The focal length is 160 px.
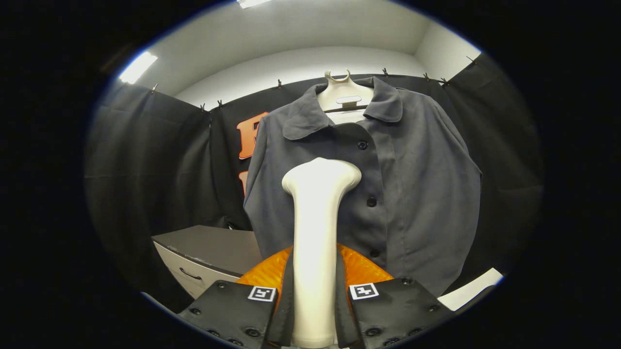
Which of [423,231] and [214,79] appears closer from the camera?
[423,231]

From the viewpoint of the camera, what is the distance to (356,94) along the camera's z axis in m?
0.275

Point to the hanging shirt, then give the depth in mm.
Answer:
(388, 194), 214 mm

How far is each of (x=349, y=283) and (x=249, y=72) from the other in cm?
184.6

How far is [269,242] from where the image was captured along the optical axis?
0.220 meters

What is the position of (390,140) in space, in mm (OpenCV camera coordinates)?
(122, -67, 227)

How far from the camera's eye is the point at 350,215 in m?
0.220

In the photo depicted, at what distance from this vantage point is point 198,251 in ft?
1.000

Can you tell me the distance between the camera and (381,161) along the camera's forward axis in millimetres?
221

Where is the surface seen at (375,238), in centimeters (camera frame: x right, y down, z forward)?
(9.0, 10.7, 20.4)

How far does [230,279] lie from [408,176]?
0.420 metres

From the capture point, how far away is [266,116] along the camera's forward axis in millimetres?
304

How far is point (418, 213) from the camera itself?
8.04 inches

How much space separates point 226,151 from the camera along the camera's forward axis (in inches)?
40.61

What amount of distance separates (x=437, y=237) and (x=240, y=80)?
1.846 metres

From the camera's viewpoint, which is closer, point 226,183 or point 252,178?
point 252,178

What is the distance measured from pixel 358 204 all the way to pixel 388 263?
134 millimetres

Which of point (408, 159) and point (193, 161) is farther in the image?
point (193, 161)
